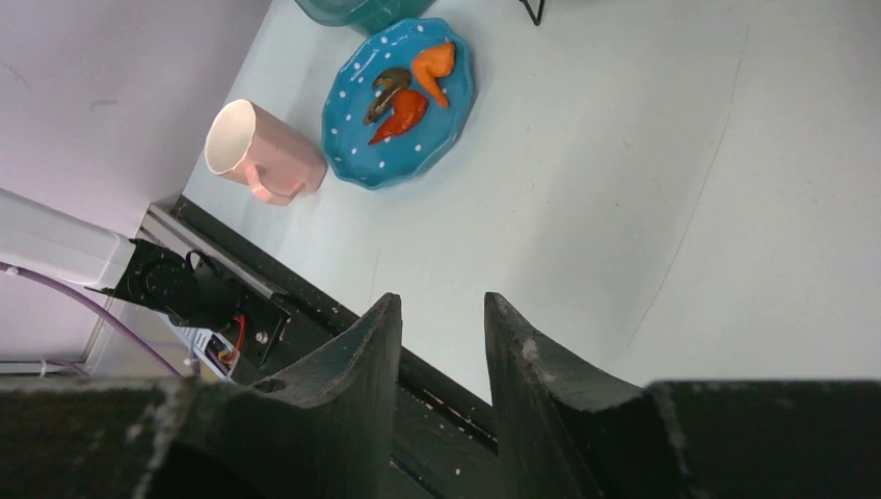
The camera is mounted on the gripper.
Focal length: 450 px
Q1. Say the robot moves its gripper 20 cm forward in the direction it's pointing. Would the fingertips end up past where they'd be level with the blue dotted plate at x=377, y=165? True or false?
A1. false

Q2. Keeping the gripper fixed, does the pink mug need to slide rightward to come in line with it? True or false?
A2. true

Q3. Quick check: is the blue dotted plate at x=377, y=165 on the right side of the gripper? True or false?
A3. false

